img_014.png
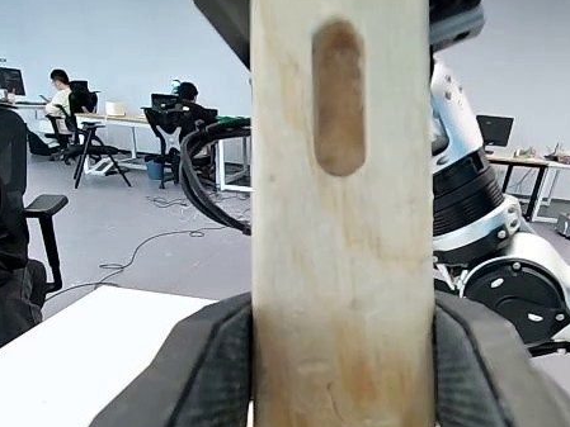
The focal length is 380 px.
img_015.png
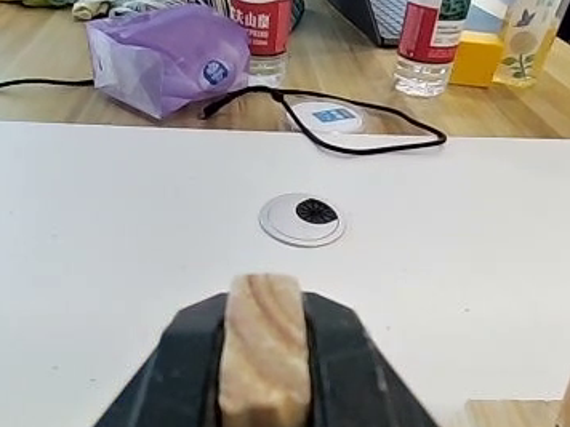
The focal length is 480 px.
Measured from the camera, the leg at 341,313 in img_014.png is 7.9 centimetres away.
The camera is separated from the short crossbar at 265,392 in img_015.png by 6.5 centimetres.
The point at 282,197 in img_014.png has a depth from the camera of 8.5 centimetres.
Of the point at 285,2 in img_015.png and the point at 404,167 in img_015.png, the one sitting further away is the point at 285,2 in img_015.png.
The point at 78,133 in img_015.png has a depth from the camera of 39.2 centimetres.
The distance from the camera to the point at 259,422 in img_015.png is 6.3 centimetres.
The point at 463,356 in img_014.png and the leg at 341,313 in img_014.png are 2.6 centimetres apart.
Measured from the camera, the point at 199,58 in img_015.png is 46.5 centimetres away.
